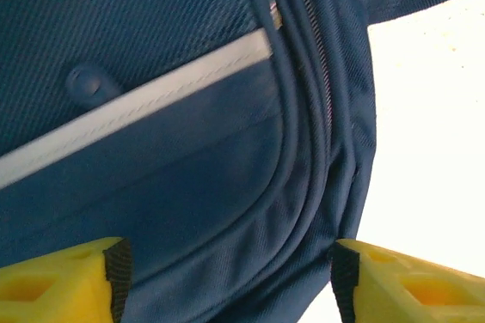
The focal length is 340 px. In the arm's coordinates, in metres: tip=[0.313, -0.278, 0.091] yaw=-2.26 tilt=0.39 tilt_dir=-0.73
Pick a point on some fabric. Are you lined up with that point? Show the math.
Fabric: pixel (229, 288)
Where the gripper would land: (228, 226)
Gap right in the image ≈ 0.001 m
Gap up in the image ≈ -0.024 m
Image right, in the arm's axes = (cos(yaw), sin(yaw)) = (cos(-2.26), sin(-2.26)) = (-0.636, -0.772)
Image up, in the arm's axes = (-sin(yaw), cos(yaw)) = (0.772, -0.636)
Move = gap right * image right + gap up * image up = 0.001 * (-0.636, -0.772) + (-0.024) * (0.772, -0.636) = (-0.019, 0.014) m
Goal = tip + move = (0.313, -0.278) + (-0.019, 0.014) = (0.294, -0.264) m
Length of the move = sqrt((-0.019)^2 + 0.014^2) = 0.024 m
Lined up (within 0.02 m)? 0.024 >= 0.02, so no
